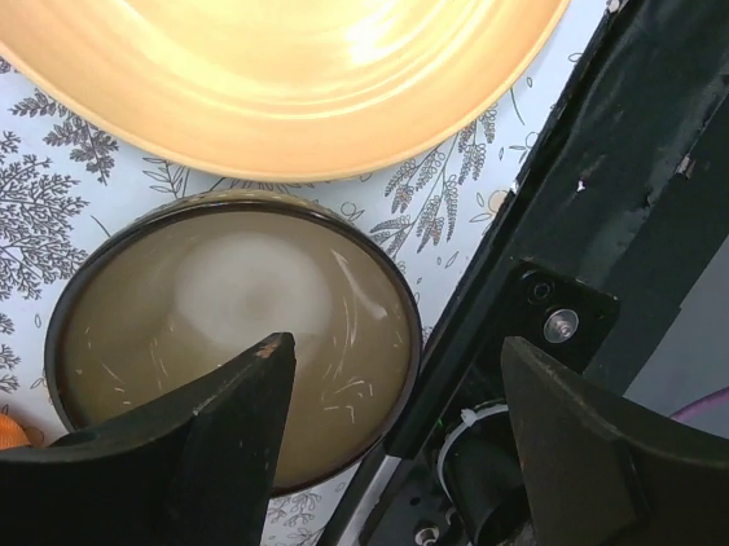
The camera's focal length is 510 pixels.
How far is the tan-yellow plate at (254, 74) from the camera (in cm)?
15.2
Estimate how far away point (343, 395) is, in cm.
19.2
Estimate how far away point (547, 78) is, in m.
0.206
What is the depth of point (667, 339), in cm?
29.3
